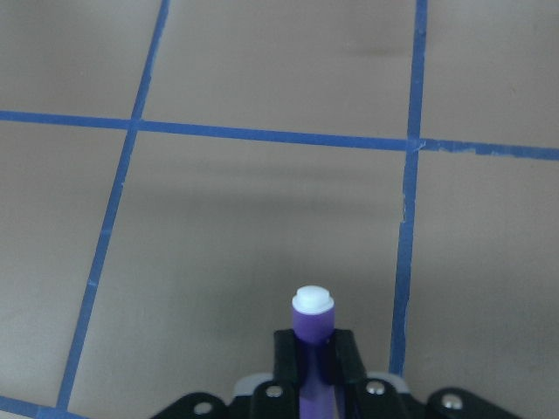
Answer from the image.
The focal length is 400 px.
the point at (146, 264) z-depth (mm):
322
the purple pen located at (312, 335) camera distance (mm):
145
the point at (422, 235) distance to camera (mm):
296
